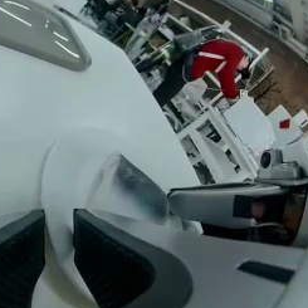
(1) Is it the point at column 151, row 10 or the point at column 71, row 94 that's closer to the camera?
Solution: the point at column 71, row 94
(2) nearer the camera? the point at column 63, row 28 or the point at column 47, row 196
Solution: the point at column 47, row 196
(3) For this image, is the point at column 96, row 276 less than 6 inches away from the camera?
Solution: yes
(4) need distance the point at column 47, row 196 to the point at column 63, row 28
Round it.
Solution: ~14 inches
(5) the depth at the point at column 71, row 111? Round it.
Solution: ~7 inches
